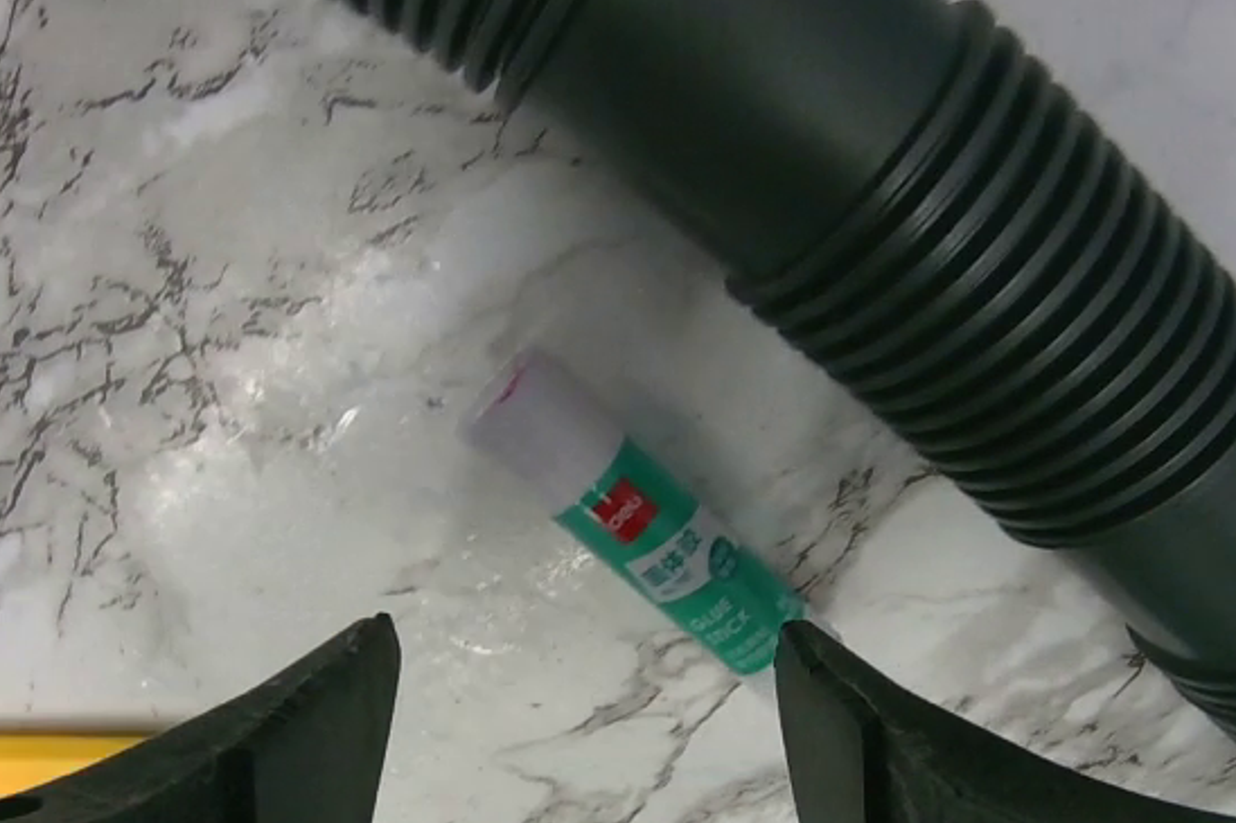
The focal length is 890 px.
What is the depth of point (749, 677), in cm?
18.0
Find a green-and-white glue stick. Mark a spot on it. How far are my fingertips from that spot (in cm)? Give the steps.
Where the fingertips would meet: pixel (583, 645), depth: about 14.9 cm
Green-and-white glue stick: pixel (657, 546), depth: about 15.3 cm
Ahead = object depth - fingertip depth = 15.3 - 14.9 = 0.4 cm
Right of the fingertips: about 1.3 cm
Down from the fingertips: about -1.6 cm
Straight-line distance = sqrt(ahead^2 + right^2 + down^2) = sqrt(0.4^2 + 1.3^2 + (-1.6)^2) = 2.1 cm
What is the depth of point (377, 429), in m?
0.160
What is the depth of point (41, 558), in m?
0.172
